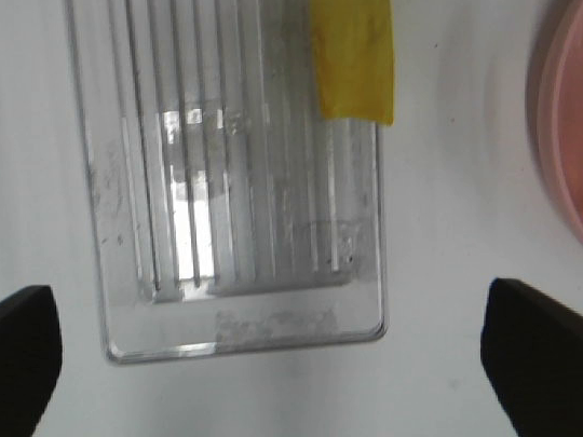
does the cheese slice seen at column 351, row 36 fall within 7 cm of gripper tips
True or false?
false

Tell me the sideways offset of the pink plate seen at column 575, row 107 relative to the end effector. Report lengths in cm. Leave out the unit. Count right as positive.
+16.3

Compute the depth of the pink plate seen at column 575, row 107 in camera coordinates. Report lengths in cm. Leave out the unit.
28.2

